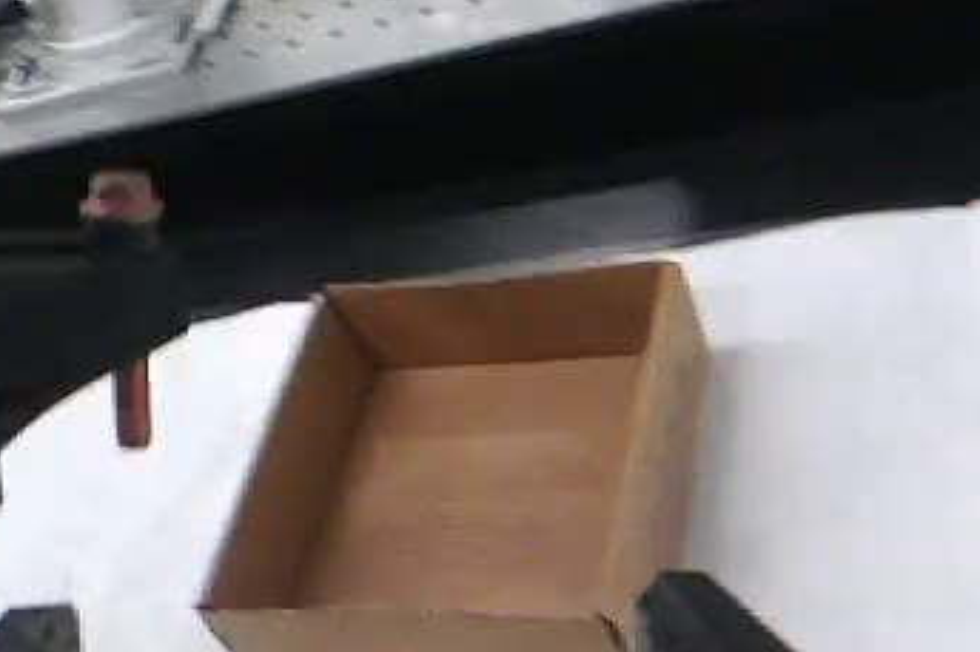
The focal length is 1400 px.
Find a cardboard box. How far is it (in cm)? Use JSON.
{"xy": [403, 650], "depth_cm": 47.8}
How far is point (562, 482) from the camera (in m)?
0.544
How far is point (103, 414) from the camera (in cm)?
68.4
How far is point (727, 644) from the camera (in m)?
0.104
